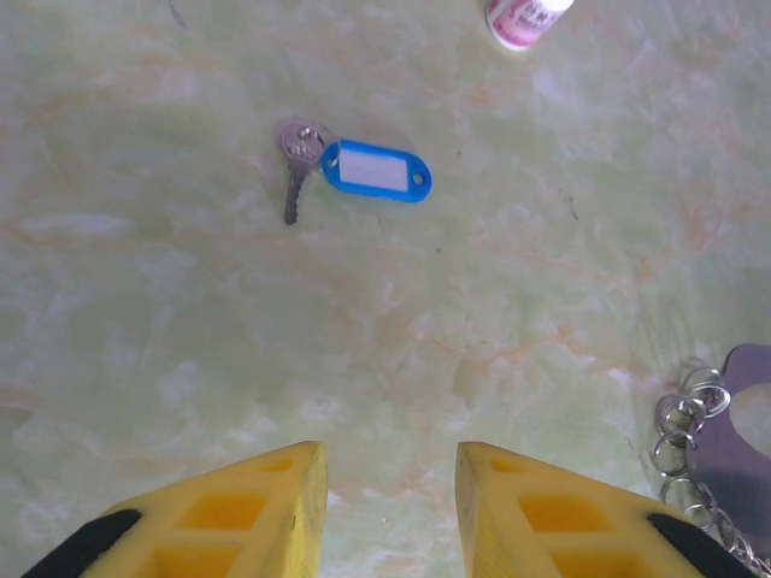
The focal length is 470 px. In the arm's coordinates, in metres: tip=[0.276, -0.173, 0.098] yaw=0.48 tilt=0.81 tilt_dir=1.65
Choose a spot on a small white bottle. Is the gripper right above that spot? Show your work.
Small white bottle: at (518, 23)
Where the gripper would land: (303, 415)
Error right in the picture: about 0.087 m
Error up in the picture: about 0.178 m
Picture right, in the arm's axes = (cos(yaw), sin(yaw)) = (cos(0.48), sin(0.48)) = (0.887, 0.462)
Picture up, in the arm's axes = (-sin(yaw), cos(yaw)) = (-0.462, 0.887)
Move = error right * picture right + error up * picture up = 0.087 * (0.887, 0.462) + 0.178 * (-0.462, 0.887) = (-0.005, 0.198) m
Target = tip + move = (0.276, -0.173) + (-0.005, 0.198) = (0.271, 0.025) m
Distance to move = sqrt((-0.005)^2 + 0.198^2) = 0.198 m
Lined up (within 0.02 m)? 0.198 >= 0.02, so no
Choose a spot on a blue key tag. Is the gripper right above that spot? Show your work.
Blue key tag: at (357, 167)
Where the gripper would land: (303, 415)
Error right in the picture: about 0.015 m
Error up in the picture: about 0.097 m
Picture right, in the arm's axes = (cos(yaw), sin(yaw)) = (cos(0.48), sin(0.48)) = (0.887, 0.462)
Picture up, in the arm's axes = (-sin(yaw), cos(yaw)) = (-0.462, 0.887)
Move = error right * picture right + error up * picture up = 0.015 * (0.887, 0.462) + 0.097 * (-0.462, 0.887) = (-0.032, 0.093) m
Target = tip + move = (0.276, -0.173) + (-0.032, 0.093) = (0.244, -0.080) m
Distance to move = sqrt((-0.032)^2 + 0.093^2) = 0.098 m
Lined up (within 0.02 m)? 0.098 >= 0.02, so no
